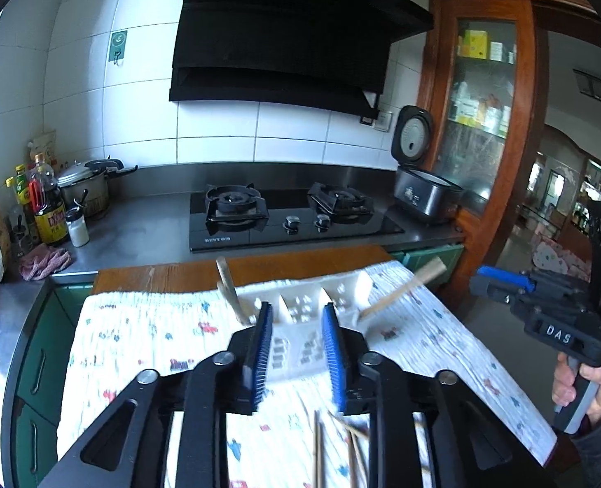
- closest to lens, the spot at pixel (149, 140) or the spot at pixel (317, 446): the spot at pixel (317, 446)
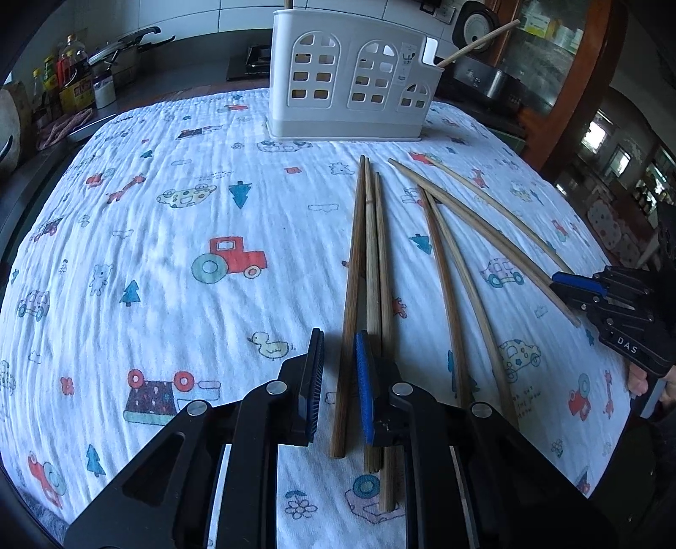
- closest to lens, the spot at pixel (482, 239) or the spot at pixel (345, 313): the spot at pixel (345, 313)
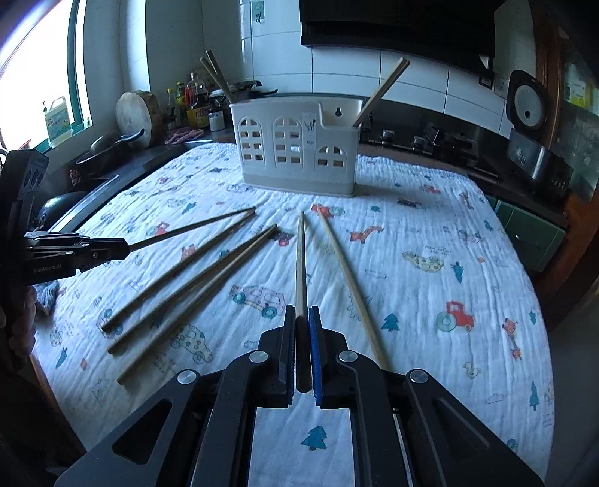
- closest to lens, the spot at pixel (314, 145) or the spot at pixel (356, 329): the spot at pixel (356, 329)
